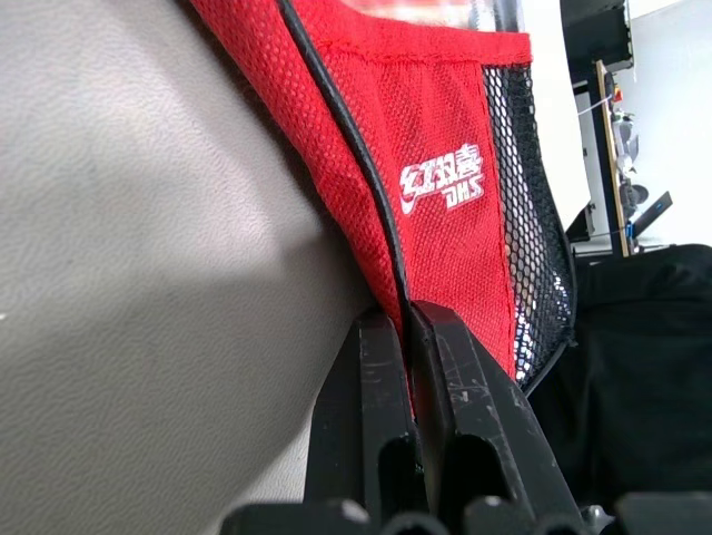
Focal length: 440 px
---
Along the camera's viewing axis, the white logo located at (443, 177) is 12 centimeters out.
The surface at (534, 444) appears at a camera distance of 6 centimeters.
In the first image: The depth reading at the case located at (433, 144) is 12 centimeters.
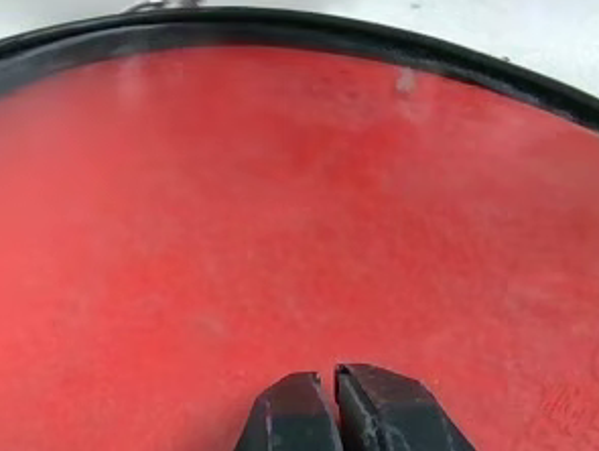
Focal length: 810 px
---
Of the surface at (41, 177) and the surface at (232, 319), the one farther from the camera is the surface at (41, 177).
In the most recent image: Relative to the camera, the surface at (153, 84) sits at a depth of 17 centimeters.
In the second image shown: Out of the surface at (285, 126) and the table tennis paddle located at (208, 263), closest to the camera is the table tennis paddle located at (208, 263).
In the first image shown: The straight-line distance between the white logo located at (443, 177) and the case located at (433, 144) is 1 centimeter.
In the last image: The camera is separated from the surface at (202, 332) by 12 centimeters.
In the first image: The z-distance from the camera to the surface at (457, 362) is 7 centimeters.
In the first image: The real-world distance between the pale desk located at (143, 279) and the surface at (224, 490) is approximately 4 centimeters.
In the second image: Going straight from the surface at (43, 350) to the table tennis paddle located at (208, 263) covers 3 centimeters.
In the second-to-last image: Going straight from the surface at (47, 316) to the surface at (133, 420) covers 2 centimeters.
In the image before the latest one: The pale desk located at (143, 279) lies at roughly 7 centimeters from the camera.
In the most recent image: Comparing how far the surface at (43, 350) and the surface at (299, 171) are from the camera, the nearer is the surface at (43, 350).
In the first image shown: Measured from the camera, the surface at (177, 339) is 8 centimeters away.
